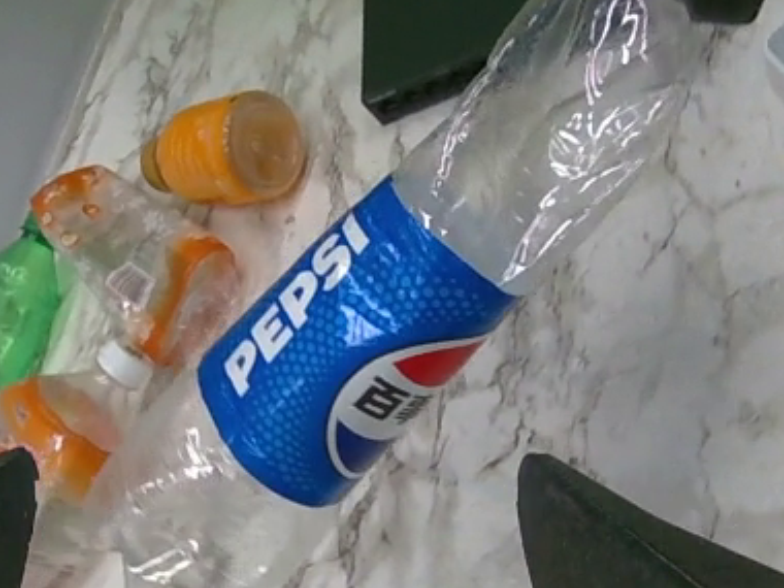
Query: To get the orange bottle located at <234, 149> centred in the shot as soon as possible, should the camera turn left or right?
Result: left
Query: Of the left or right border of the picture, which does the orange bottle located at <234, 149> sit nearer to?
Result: left
